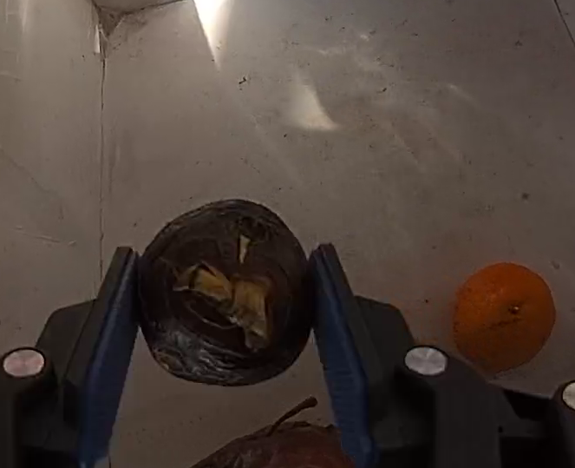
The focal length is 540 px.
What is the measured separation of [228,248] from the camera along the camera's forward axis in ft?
0.363

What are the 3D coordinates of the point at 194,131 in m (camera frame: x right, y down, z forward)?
(-0.043, -0.047, 0.241)

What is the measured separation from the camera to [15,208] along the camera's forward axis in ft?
0.556

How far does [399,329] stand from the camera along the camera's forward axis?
0.096m

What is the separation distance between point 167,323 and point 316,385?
0.371ft

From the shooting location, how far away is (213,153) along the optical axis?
23.7 centimetres

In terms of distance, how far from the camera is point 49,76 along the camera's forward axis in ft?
0.641

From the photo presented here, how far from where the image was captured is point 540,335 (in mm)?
174

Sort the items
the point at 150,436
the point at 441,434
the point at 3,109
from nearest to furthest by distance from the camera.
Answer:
the point at 441,434, the point at 3,109, the point at 150,436

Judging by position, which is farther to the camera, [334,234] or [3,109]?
[334,234]

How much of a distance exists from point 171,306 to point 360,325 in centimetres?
3.8

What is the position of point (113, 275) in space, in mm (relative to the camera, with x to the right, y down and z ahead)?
(-36, 9, 106)

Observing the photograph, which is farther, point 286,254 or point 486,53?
point 486,53

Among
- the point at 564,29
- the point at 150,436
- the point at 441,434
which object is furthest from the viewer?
the point at 564,29

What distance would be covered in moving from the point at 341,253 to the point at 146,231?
8.5 cm

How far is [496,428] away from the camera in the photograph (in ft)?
0.232

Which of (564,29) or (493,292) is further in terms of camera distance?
(564,29)

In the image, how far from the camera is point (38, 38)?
0.186m

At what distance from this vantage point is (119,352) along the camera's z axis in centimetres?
9.5

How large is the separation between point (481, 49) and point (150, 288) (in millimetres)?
199

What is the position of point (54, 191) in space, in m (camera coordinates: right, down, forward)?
(-0.091, -0.015, 0.196)

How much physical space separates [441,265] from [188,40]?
0.534ft

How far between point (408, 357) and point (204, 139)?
0.176 m
